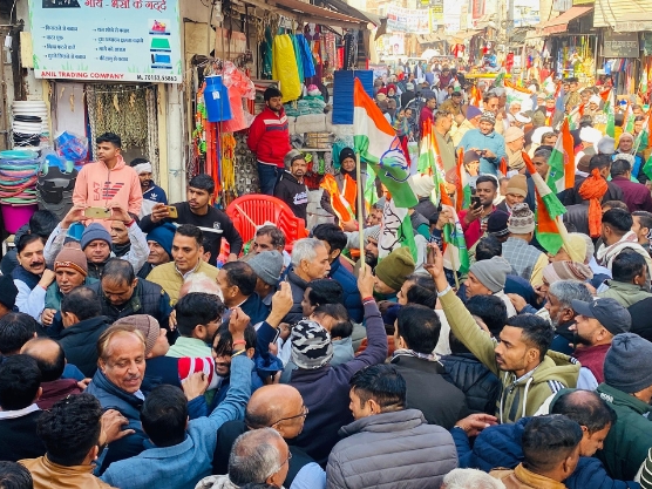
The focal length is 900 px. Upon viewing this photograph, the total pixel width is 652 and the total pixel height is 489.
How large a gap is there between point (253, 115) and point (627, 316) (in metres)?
8.08

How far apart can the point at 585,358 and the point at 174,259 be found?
2.95m

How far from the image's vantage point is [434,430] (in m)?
3.79

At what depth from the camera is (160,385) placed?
13.3 ft

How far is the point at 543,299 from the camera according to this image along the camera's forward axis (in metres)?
6.29

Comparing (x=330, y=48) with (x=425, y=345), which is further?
(x=330, y=48)

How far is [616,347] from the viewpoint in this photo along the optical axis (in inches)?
161

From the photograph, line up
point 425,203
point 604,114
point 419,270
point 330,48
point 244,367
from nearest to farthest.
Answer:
point 244,367
point 419,270
point 425,203
point 604,114
point 330,48

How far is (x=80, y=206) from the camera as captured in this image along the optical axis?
6994 millimetres

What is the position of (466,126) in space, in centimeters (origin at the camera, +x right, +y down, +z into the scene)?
(216, -182, 1387)

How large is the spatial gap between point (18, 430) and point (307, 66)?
11118mm

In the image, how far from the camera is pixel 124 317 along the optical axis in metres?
4.97

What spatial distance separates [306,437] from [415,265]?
101 inches

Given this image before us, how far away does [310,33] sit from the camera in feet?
54.5

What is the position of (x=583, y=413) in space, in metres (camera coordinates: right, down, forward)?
(1.05, 0.69, 3.67)

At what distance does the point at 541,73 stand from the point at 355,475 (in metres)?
30.5

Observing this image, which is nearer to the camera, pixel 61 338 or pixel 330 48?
pixel 61 338

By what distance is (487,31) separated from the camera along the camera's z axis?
49.5 m

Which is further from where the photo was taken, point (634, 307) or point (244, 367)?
point (634, 307)

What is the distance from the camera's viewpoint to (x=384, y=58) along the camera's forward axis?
51.7m

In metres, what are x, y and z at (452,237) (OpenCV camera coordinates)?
(1.04, -0.06, 7.41)

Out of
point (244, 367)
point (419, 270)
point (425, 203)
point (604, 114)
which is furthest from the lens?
point (604, 114)

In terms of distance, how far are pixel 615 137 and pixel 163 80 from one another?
284 inches
